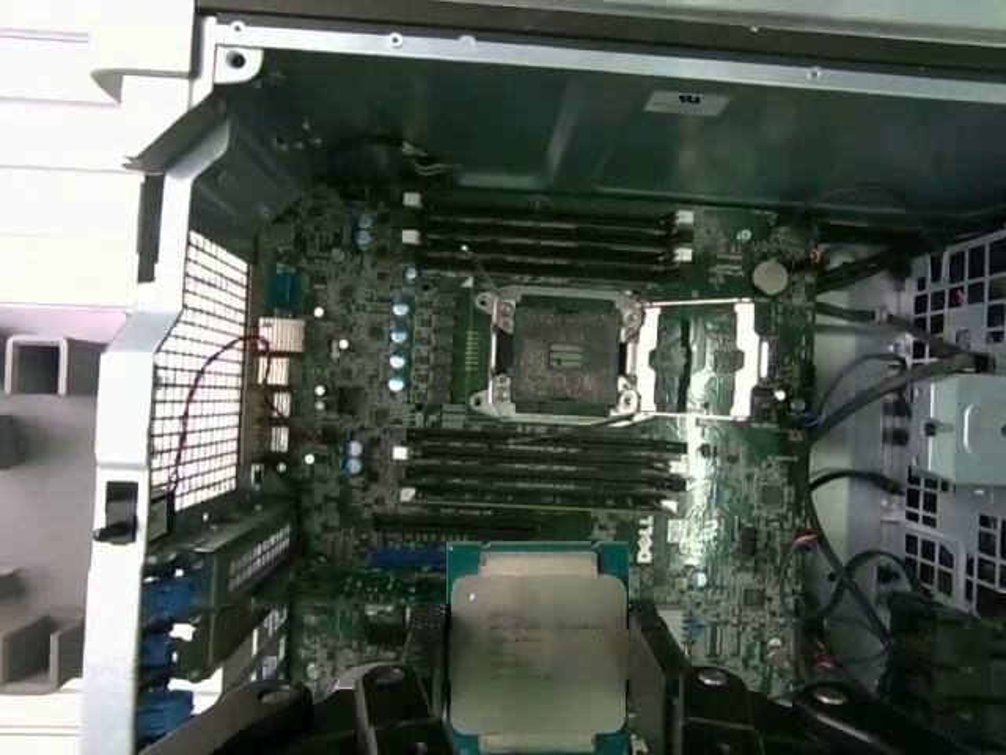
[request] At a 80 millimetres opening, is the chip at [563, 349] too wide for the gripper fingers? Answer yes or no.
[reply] no
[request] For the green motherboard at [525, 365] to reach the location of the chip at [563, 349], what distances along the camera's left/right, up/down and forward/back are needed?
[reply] right 21 millimetres, up 9 millimetres and forward 2 millimetres
